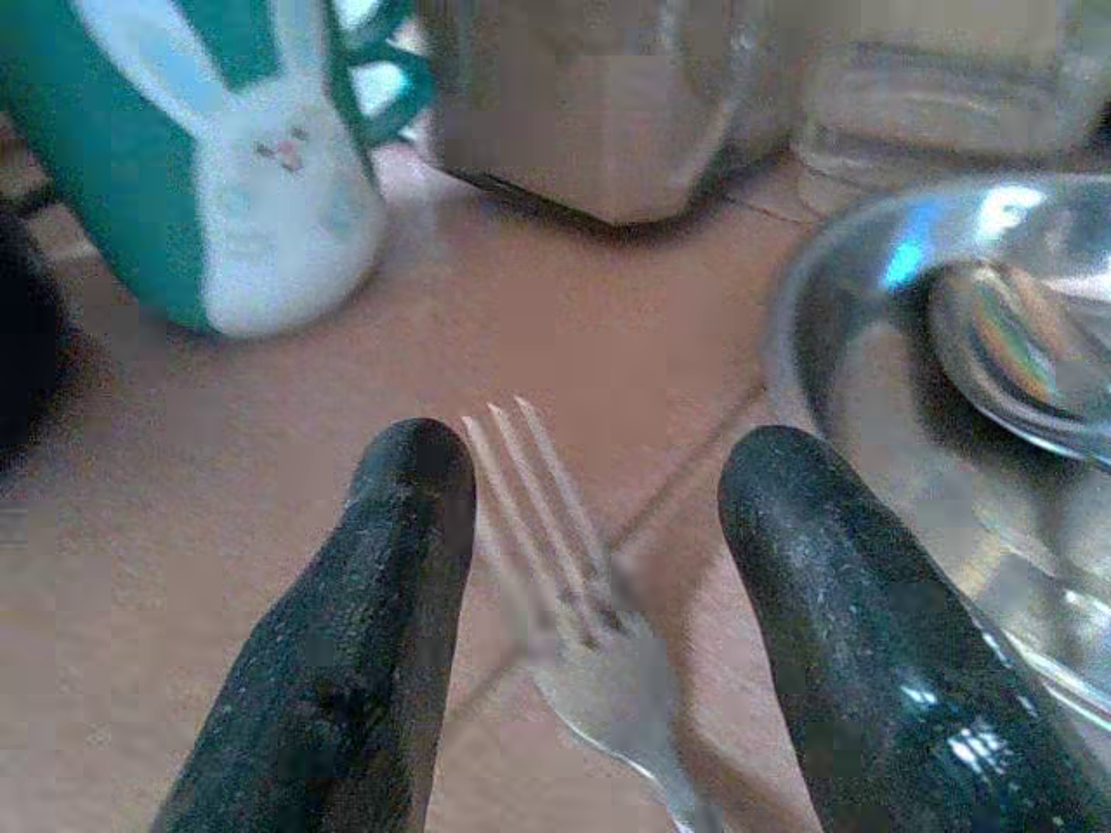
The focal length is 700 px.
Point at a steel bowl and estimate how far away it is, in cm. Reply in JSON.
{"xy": [1009, 516], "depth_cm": 14.2}
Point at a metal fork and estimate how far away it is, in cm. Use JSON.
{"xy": [603, 675], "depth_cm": 12.6}
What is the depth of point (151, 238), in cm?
16.2
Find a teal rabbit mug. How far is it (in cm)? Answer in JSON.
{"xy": [202, 134], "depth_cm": 14.6}
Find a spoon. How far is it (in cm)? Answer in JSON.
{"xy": [1012, 347], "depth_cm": 15.2}
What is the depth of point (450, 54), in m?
0.20
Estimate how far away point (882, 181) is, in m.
0.20
